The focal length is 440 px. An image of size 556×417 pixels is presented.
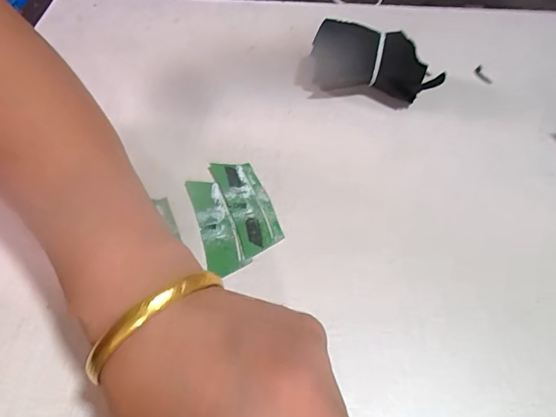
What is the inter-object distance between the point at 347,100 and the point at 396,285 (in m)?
0.165

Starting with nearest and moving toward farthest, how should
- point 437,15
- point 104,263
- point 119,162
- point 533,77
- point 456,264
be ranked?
1. point 104,263
2. point 119,162
3. point 456,264
4. point 533,77
5. point 437,15

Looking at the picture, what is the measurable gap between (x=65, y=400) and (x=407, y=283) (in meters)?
0.187

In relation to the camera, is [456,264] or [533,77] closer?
[456,264]

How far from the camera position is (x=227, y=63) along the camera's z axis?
38.4cm

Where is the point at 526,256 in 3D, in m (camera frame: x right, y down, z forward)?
(0.154, 0.030, 0.271)

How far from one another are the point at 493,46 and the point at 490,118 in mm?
108

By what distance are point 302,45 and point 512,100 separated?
187 millimetres

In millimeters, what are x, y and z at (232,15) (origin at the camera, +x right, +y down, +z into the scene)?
(-46, -195, 434)

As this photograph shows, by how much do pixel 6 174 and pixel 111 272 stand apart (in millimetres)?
84

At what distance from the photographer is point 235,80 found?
14.74 inches

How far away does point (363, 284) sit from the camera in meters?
0.254

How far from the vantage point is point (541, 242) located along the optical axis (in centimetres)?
27.7

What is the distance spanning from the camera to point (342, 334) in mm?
237

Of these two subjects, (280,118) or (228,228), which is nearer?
(228,228)

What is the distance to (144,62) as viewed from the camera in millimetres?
384

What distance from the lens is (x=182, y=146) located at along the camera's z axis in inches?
12.57

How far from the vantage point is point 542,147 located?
1.067ft

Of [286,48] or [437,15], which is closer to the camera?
[286,48]

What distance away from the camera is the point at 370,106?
350 millimetres

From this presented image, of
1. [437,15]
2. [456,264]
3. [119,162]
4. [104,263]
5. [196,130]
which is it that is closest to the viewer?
[104,263]

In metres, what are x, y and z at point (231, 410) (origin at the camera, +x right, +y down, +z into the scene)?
(-0.014, 0.061, 0.136)

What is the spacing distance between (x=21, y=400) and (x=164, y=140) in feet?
0.605
